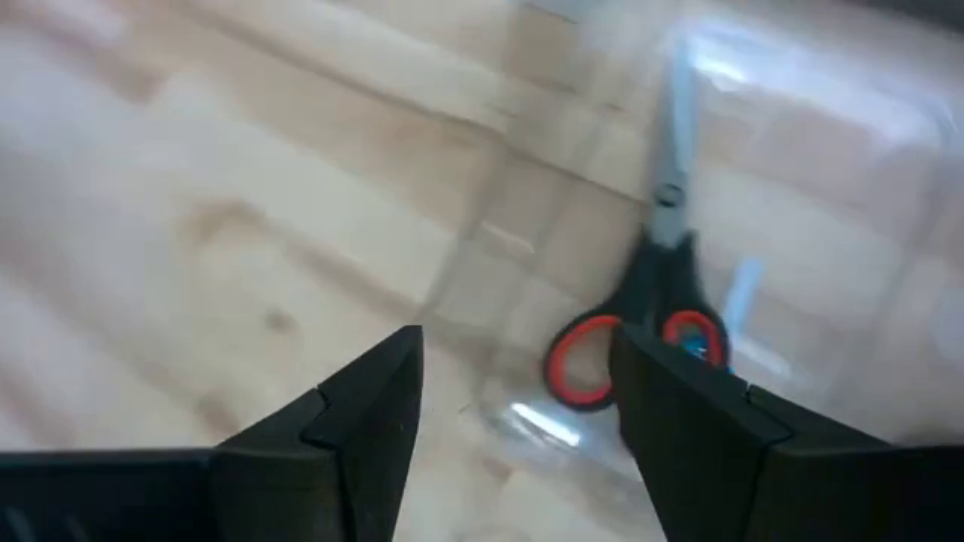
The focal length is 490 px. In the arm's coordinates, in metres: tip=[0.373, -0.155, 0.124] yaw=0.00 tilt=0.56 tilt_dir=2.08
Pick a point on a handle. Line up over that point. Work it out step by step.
Handle: at (583, 399)
Spot straight below the gripper: (584, 340)
Gap right in the picture ≈ -0.001 m
Gap up in the picture ≈ -0.027 m
Picture right, in the arm's axes = (cos(yaw), sin(yaw)) = (cos(0.00), sin(0.00)) = (1.000, 0.000)
Picture up, in the arm's axes = (-sin(yaw), cos(yaw)) = (0.000, 1.000)
Move = gap right * picture right + gap up * picture up = -0.001 * (1.000, 0.000) + (-0.027) * (0.000, 1.000) = (-0.001, -0.027) m
Target = tip + move = (0.373, -0.155) + (-0.001, -0.027) = (0.372, -0.182) m
Distance to move = sqrt((-0.001)^2 + (-0.027)^2) = 0.027 m
Lined up to begin with (within 0.02 m)? 0.027 >= 0.02, so no
